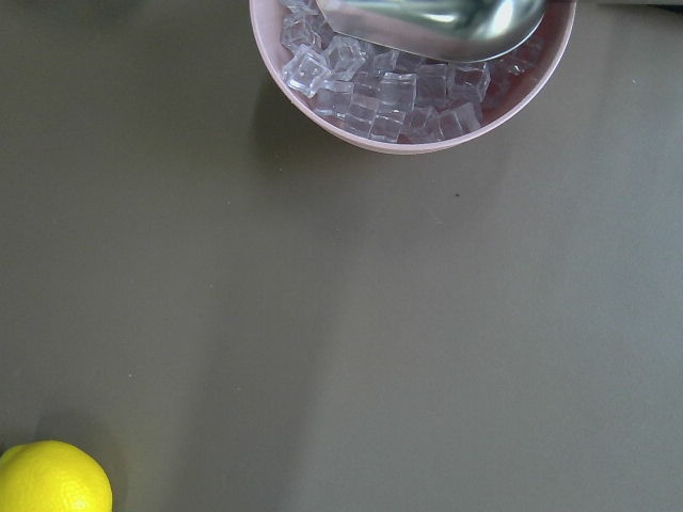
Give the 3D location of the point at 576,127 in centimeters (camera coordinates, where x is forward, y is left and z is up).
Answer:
(38.2, -18.1, 9.8)

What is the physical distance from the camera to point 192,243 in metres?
0.392

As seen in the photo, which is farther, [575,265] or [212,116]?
[212,116]

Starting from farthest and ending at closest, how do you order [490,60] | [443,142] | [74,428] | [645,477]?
[74,428] → [645,477] → [490,60] → [443,142]

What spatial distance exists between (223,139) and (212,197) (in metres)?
0.048

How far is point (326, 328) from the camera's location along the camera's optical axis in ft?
1.252

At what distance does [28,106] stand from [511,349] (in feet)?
1.432

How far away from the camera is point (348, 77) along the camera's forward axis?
0.340 m

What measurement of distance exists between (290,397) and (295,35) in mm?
263

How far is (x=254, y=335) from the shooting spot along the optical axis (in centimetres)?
38.4

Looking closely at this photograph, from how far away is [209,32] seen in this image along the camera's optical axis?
40.5 cm

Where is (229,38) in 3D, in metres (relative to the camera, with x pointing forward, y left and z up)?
(0.403, 0.092, 0.176)

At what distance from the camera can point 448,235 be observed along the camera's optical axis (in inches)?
15.02

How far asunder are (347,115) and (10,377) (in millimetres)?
336

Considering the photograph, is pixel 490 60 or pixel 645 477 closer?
pixel 490 60

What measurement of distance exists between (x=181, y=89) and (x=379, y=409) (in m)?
0.300

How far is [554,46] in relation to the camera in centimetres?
30.3

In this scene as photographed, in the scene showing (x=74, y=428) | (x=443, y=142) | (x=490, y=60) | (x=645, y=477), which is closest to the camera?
(x=443, y=142)

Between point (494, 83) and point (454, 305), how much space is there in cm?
16.1

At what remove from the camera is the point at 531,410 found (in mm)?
368

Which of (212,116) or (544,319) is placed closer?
(544,319)

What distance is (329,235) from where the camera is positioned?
1.269 feet

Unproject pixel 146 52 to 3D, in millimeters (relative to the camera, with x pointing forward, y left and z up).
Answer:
(406, 162, 166)
